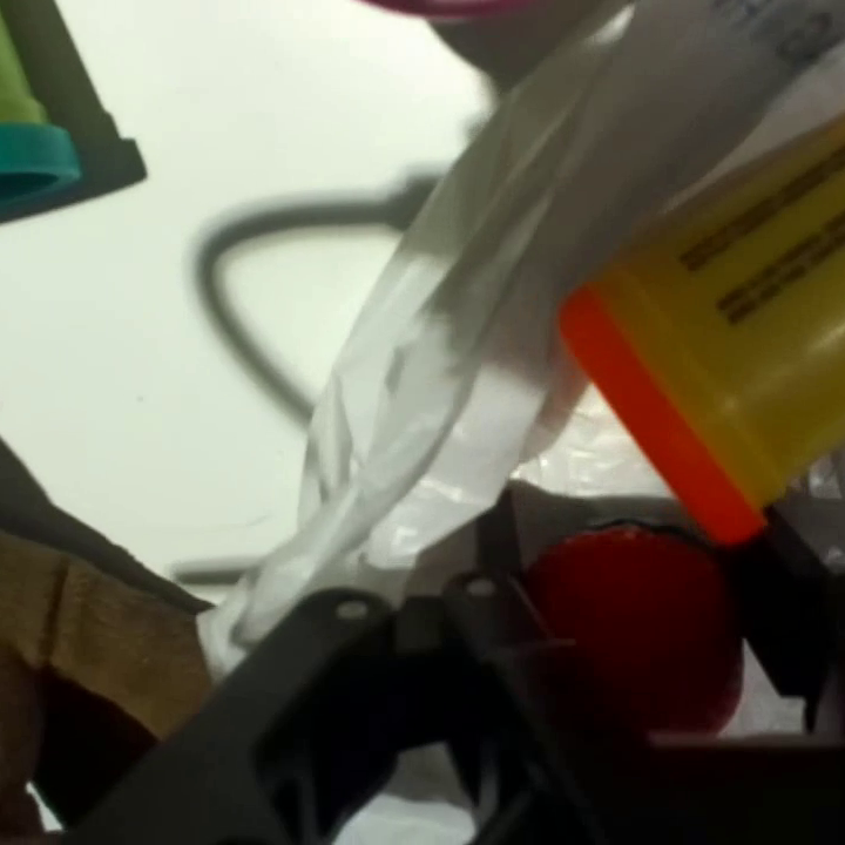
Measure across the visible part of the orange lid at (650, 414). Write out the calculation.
Physical size ≈ 4.3 cm
Edge pixels: (566, 302), (746, 540)
Size in the image = √((746 - 566)² + (540 - 302)²) = 298 px
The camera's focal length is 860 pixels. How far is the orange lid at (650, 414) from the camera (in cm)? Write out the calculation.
Distance = focal length × physical size / size in the image = 860 × 4.3 / 298 = 12.4 cm
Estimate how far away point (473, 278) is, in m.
0.129
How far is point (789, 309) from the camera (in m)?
0.114
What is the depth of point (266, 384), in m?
0.187
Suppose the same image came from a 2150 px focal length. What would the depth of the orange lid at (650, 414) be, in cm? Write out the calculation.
Distance = focal length × physical size / size in the image = 2150 × 4.3 / 298 = 31.0 cm
